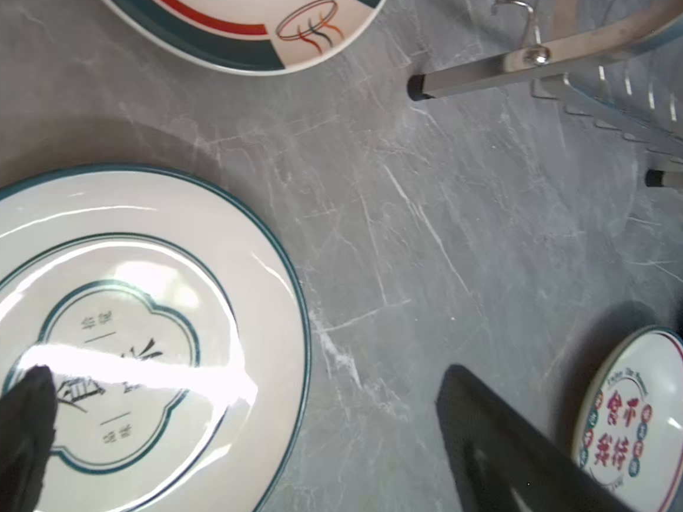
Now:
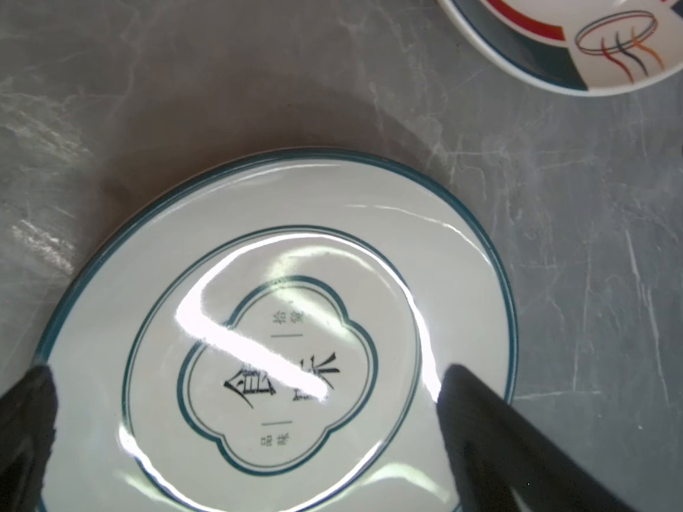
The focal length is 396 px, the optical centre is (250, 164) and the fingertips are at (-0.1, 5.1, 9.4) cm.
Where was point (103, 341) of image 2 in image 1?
out of view
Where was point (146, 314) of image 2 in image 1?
out of view
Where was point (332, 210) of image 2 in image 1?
[106, 217]
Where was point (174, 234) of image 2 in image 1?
out of view
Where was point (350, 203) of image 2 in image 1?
[116, 206]
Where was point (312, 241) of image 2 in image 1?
[97, 248]
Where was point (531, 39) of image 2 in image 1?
[238, 39]
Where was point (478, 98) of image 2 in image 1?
[221, 92]
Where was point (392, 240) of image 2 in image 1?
[170, 228]
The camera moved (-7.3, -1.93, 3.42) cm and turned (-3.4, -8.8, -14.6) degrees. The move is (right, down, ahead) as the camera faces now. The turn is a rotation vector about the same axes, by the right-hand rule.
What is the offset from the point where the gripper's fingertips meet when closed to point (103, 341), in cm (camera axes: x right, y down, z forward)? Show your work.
In image 1: out of view, so can't triangulate
Depth ≈ 14.6 cm
Right of the camera ≈ -5.4 cm
Down from the camera ≈ 6.1 cm
Offset = (right, down, depth) - fingertips = (-5.4, 6.1, 14.6) - (-0.1, 5.1, 9.4) = (-5.3, 1.0, 5.2) cm
Between the fingers? no
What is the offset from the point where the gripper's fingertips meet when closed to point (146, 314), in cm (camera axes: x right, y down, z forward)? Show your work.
In image 1: out of view, so can't triangulate
Depth ≈ 15.0 cm
Right of the camera ≈ -3.9 cm
Down from the camera ≈ 5.3 cm
Offset = (right, down, depth) - fingertips = (-3.9, 5.3, 15.0) - (-0.1, 5.1, 9.4) = (-3.8, 0.2, 5.6) cm
Between the fingers? no
